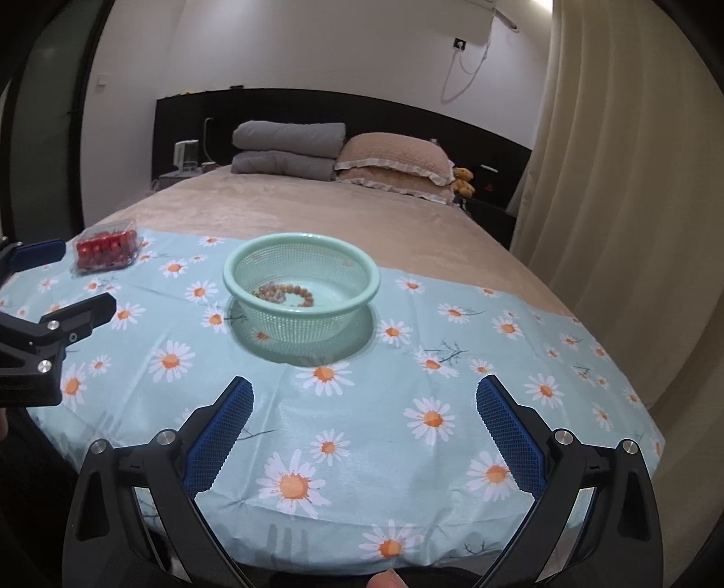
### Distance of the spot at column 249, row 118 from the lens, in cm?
156 cm

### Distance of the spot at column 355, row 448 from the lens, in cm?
24 cm

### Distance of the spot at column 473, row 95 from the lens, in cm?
150 cm

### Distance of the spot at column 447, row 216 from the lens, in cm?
118 cm

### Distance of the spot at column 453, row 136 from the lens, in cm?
164 cm

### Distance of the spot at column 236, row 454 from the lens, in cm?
21 cm

